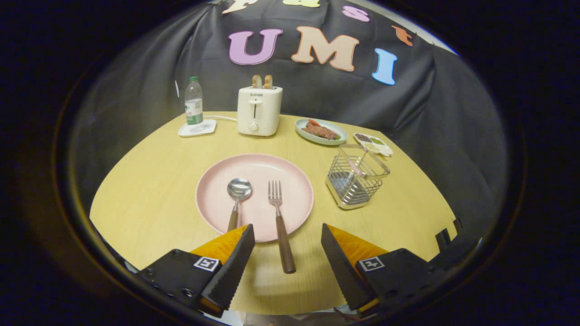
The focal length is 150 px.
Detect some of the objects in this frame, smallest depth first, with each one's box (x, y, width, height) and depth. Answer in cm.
- pink plate: [196, 154, 118, 88]; 21.8 cm
- green plastic bottle: [184, 77, 19, 48]; 33.0 cm
- white toaster: [237, 75, 46, 61]; 38.0 cm
- white coaster: [178, 120, 39, 17]; 45.4 cm
- cooked meat: [302, 122, 36, 18]; 49.9 cm
- light blue plate: [295, 119, 53, 26]; 56.0 cm

